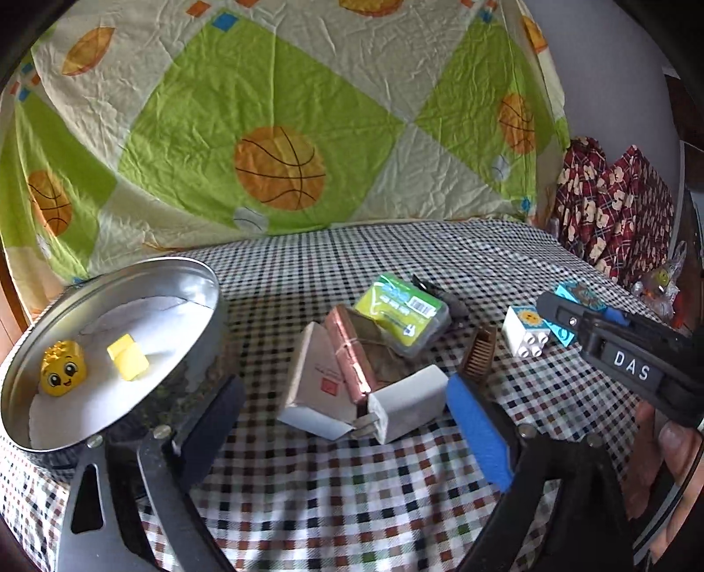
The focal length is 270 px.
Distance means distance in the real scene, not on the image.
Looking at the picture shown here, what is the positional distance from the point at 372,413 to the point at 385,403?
0.042 feet

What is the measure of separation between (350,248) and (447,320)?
0.249 meters

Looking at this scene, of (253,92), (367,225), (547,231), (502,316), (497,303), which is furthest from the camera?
(547,231)

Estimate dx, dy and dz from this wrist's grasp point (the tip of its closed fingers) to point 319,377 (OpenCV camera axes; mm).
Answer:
(-15, 12, 29)

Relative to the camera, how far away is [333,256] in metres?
0.401

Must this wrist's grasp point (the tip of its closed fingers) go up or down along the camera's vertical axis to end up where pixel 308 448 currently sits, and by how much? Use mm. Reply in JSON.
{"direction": "down", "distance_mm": 57}

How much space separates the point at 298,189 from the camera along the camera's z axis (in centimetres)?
43.6

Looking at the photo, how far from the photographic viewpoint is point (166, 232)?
1.379 feet

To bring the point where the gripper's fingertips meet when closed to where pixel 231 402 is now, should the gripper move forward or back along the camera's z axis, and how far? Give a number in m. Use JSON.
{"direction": "back", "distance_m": 0.036}

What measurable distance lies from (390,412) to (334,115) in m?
0.447

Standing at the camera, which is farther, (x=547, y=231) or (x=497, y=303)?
(x=547, y=231)

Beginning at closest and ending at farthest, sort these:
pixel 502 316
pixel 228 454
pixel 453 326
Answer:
pixel 228 454 < pixel 453 326 < pixel 502 316

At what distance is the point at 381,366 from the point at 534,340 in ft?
0.465

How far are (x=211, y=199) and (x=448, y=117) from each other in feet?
1.573

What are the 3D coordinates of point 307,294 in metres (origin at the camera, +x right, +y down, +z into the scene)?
(-0.043, -0.007, 0.310)

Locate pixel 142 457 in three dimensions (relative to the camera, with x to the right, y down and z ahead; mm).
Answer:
(-61, 47, 53)

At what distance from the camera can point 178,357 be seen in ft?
0.687

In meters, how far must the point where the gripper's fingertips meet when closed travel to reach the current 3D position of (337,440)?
0.058

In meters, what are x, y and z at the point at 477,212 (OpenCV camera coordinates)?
(0.306, -0.203, 0.539)

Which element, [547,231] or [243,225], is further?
[547,231]

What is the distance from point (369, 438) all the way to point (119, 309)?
13.11 inches

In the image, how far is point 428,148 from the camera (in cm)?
44.5

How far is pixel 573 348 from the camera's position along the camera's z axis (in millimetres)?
202

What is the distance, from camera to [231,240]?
477 mm

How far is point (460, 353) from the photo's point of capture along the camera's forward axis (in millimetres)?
217

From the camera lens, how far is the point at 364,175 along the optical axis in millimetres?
452

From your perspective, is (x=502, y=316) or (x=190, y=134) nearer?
(x=502, y=316)
